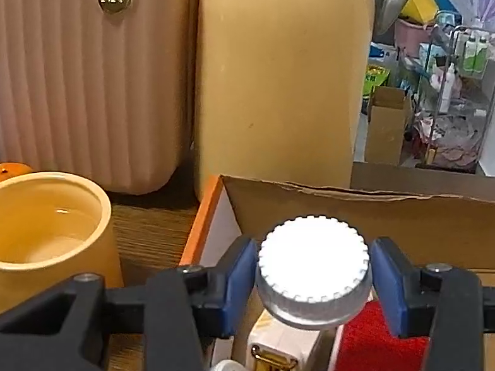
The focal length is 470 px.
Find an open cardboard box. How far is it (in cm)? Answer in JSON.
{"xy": [419, 217], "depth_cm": 32.9}
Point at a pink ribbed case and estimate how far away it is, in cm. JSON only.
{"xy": [40, 40], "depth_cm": 31.3}
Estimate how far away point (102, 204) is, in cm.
25.4
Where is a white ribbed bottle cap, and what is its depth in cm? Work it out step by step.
Location: (313, 267)
Endpoints: (256, 273), (371, 273)
Span in the image = 371 - 256 = 115 px
Actual span ~ 3.3 cm
Depth = focal length * actual span / span in the image = 470 * 3.3 / 115 = 13.5 cm
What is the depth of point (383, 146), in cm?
212.0
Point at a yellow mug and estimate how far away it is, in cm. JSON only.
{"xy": [34, 248], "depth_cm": 26.8}
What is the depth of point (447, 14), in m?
2.148
